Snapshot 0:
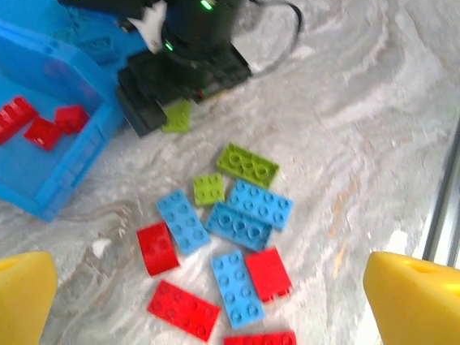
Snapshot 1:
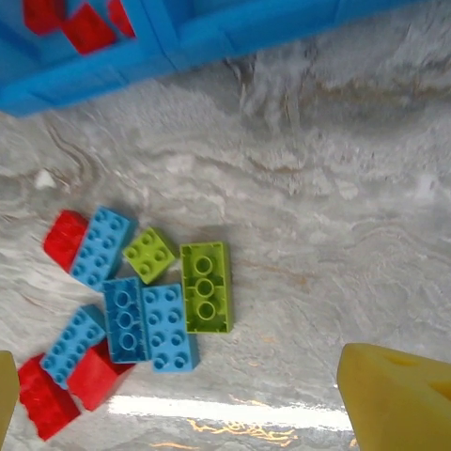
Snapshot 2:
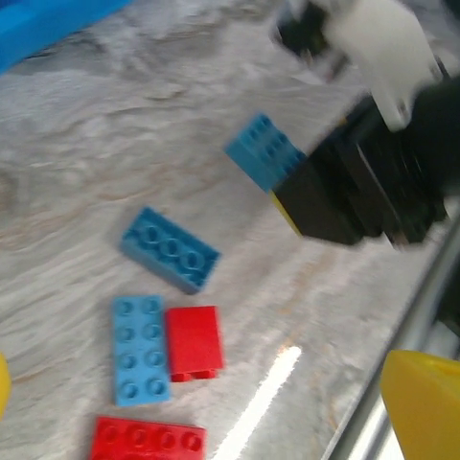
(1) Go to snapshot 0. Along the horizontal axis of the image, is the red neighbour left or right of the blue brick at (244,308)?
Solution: left
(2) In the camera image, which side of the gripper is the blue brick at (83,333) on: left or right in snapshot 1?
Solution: left
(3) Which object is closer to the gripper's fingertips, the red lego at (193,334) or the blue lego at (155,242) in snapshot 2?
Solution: red lego
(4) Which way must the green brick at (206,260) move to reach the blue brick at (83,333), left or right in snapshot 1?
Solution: left
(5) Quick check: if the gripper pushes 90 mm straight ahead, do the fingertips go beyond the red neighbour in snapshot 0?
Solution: No
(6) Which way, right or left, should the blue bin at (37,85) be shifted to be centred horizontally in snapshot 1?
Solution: right
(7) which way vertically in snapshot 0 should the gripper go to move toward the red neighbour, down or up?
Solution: down
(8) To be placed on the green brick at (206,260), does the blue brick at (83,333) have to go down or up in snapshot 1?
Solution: up
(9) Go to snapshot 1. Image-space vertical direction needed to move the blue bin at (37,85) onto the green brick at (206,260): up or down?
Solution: down
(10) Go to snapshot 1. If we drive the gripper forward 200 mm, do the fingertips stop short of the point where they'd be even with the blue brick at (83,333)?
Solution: No
